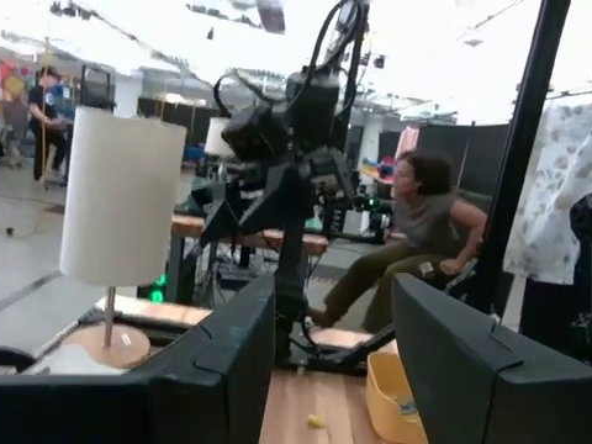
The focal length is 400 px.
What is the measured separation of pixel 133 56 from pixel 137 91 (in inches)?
17.19

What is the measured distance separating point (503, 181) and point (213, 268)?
245.3 centimetres

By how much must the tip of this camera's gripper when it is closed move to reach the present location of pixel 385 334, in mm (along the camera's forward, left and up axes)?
(640, -157, -193)

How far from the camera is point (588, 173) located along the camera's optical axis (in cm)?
213.9

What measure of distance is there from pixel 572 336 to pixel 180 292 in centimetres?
187.7

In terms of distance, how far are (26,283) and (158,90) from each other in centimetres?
314.0

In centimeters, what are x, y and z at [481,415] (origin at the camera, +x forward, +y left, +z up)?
(6.3, -3.0, -3.1)

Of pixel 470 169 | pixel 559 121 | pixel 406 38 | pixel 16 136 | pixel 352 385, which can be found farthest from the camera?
pixel 16 136

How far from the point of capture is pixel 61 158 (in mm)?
5412

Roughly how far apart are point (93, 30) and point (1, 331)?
4.158 metres

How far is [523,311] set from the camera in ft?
8.579

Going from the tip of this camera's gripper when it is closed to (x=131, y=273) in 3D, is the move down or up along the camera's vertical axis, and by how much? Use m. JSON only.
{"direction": "down", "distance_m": 0.057}

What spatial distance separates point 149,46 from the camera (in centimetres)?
505.8

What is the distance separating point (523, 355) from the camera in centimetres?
6.2

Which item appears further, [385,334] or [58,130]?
[58,130]

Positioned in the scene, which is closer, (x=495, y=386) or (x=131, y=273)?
(x=495, y=386)

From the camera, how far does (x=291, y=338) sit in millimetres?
780

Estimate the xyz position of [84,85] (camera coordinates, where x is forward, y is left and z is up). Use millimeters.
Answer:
(5129, 2710, 1745)

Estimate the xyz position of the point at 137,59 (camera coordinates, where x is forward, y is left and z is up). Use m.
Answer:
(5.105, 2.020, 2.067)

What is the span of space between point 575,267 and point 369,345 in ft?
6.432

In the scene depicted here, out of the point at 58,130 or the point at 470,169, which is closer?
the point at 470,169

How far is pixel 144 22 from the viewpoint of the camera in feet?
16.384

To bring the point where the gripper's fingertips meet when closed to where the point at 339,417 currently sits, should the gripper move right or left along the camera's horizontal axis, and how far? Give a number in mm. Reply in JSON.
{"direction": "right", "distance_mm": 59}

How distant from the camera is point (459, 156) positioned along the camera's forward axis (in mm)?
4163

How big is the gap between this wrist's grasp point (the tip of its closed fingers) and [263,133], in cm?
31.3

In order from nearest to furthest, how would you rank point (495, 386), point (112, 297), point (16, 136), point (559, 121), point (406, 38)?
1. point (495, 386)
2. point (112, 297)
3. point (559, 121)
4. point (406, 38)
5. point (16, 136)

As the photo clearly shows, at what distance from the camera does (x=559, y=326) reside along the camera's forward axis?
233.0 cm
